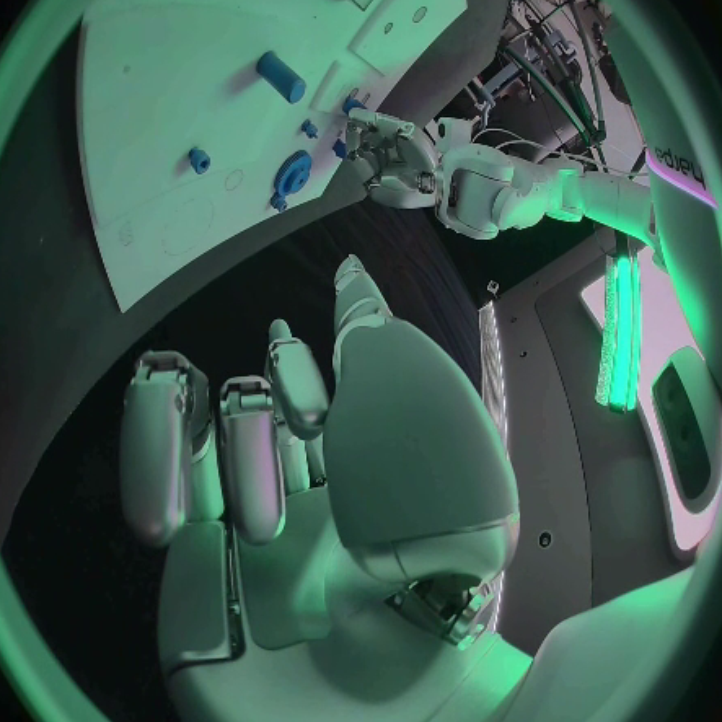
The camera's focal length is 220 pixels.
Prompt: How much is the distance from the spot at pixel (422, 313) to the spot at pixel (519, 341)?
A. 1.06 m B. 1.94 m C. 3.53 m
Response: A. 1.06 m

Prompt: Estimate the real-world distance between the spot at pixel (510, 359) and the spot at pixel (484, 331).
A. 0.30 m B. 0.58 m
Response: B. 0.58 m

Prompt: Determine whether the spot at pixel (395, 217) or the spot at pixel (315, 155) is closer to the camera.
A. the spot at pixel (315, 155) B. the spot at pixel (395, 217)
Response: A. the spot at pixel (315, 155)

